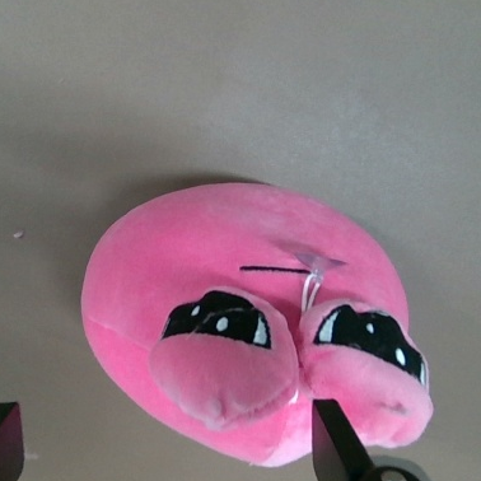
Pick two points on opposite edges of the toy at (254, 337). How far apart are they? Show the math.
Physical span ≈ 14.9 cm
Opposite edges: (229, 183), (275, 466)
Span in pixels = √((275 - 229)² + (466 - 183)²) = 287 px
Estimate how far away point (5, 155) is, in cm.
34.2
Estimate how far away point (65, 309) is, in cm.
36.3
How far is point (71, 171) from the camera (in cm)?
34.3
